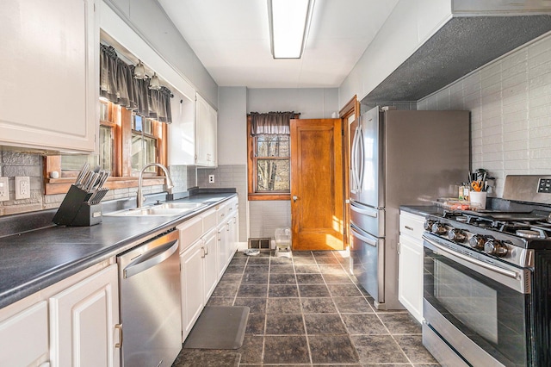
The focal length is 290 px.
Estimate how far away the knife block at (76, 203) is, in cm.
155.0
